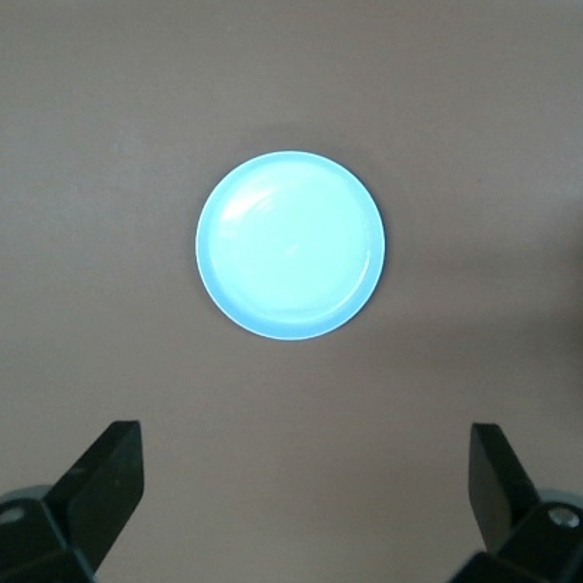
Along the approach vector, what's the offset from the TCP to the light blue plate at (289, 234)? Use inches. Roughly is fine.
16 inches
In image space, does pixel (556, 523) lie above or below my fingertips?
Below
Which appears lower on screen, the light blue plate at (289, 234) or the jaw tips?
The jaw tips
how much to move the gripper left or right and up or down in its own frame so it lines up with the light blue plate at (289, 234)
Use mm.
Left: 42 millimeters and up: 37 millimeters
